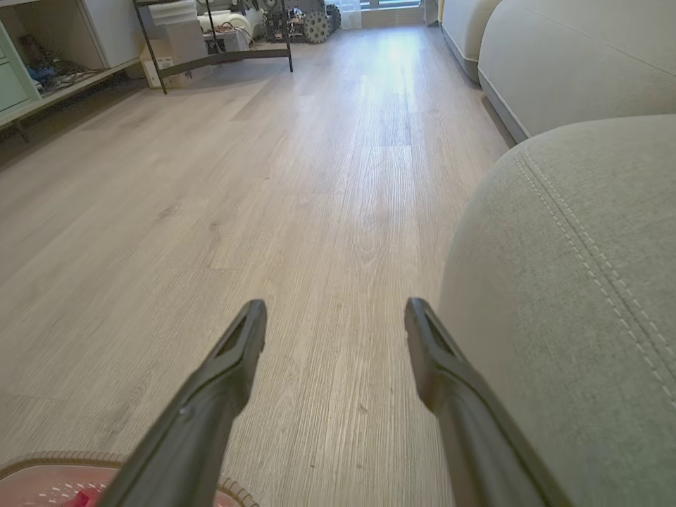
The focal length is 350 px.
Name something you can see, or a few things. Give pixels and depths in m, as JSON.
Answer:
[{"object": "metal rack", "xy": [213, 43], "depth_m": 2.206}, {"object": "seat", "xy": [643, 282], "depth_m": 0.169}]

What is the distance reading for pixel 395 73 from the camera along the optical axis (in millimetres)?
1808

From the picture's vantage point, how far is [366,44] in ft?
8.075

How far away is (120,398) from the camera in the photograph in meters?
0.529

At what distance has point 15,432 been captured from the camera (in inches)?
19.68

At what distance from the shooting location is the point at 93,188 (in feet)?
3.657

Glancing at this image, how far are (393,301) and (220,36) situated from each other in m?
2.477

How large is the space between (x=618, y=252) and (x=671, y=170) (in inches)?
3.42

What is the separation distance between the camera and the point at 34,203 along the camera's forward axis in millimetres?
1070

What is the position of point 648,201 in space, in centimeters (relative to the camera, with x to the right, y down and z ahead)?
(18.1, -3.0, 20.4)

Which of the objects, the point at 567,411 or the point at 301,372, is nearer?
the point at 567,411

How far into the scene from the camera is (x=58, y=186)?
1149mm

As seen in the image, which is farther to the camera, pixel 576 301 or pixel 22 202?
pixel 22 202

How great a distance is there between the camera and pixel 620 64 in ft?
1.756

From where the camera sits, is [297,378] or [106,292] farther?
[106,292]

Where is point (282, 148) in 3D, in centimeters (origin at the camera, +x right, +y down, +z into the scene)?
(-19.4, -36.5, 121.7)

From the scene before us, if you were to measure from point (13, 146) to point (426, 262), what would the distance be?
6.306 feet

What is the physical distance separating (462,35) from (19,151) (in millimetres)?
2010
